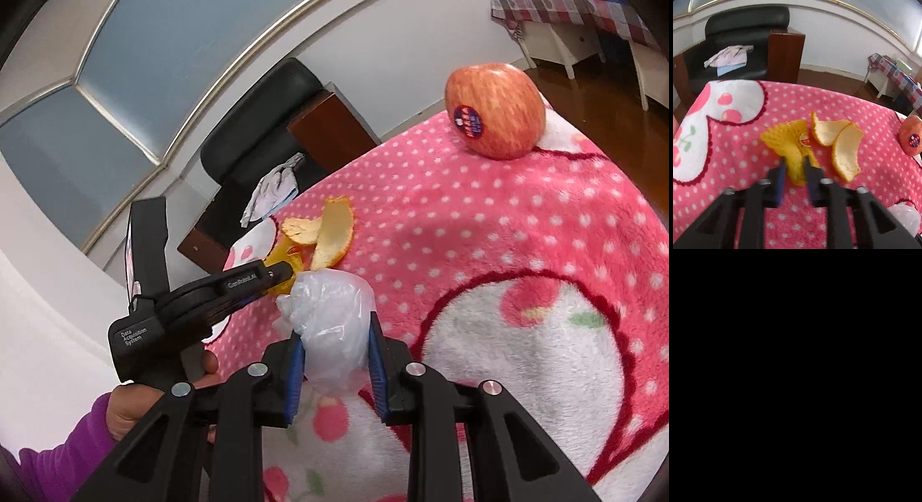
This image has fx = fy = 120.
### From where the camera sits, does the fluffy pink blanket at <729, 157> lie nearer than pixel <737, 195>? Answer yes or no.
no

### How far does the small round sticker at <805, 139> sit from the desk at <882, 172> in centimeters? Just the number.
13.8

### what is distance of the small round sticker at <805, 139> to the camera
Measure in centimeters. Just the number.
13.9

